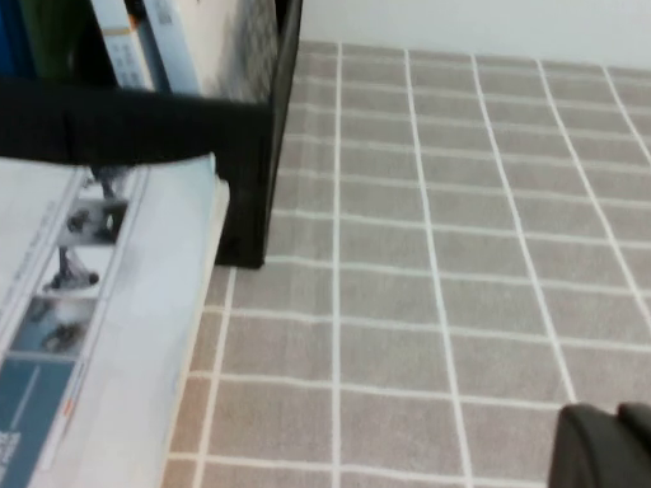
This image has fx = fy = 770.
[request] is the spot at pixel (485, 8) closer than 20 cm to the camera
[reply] No.
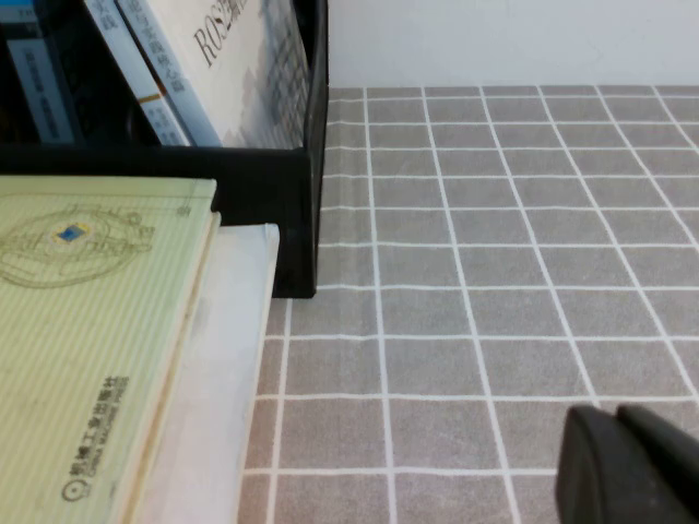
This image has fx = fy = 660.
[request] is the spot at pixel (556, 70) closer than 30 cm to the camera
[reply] No.
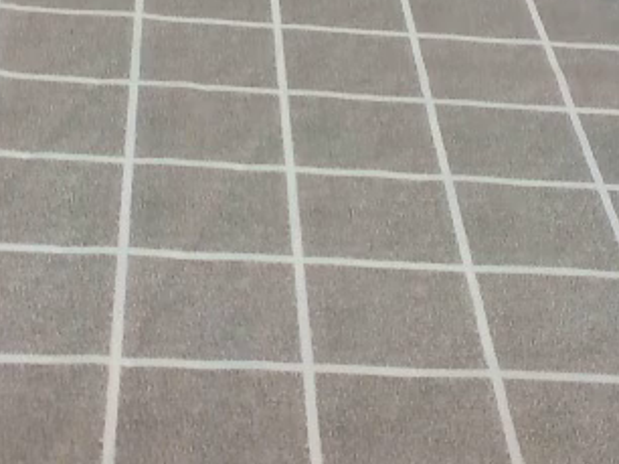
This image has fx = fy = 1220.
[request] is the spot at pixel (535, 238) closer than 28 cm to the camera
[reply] No.
